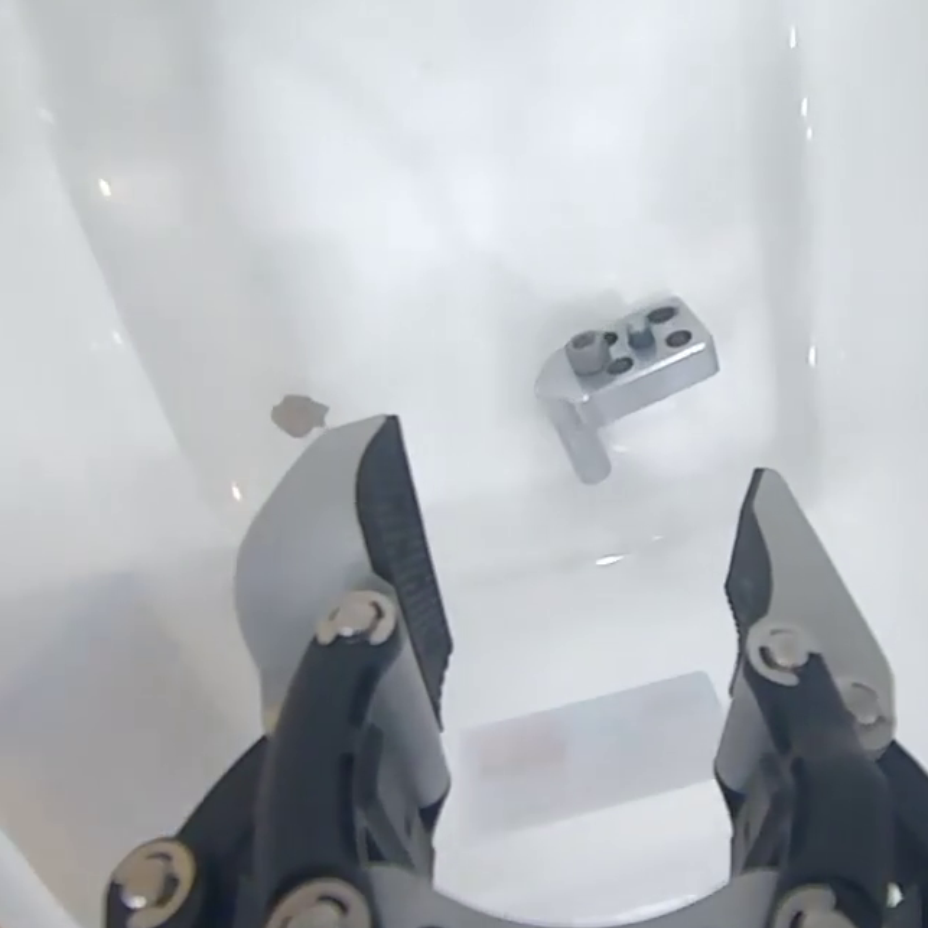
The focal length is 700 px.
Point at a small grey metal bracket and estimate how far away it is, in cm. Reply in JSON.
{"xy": [629, 375], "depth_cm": 15.8}
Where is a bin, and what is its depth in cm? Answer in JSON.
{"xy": [57, 194], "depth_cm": 14.8}
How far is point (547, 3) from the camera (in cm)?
14.7
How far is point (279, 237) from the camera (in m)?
0.159
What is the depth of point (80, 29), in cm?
13.7
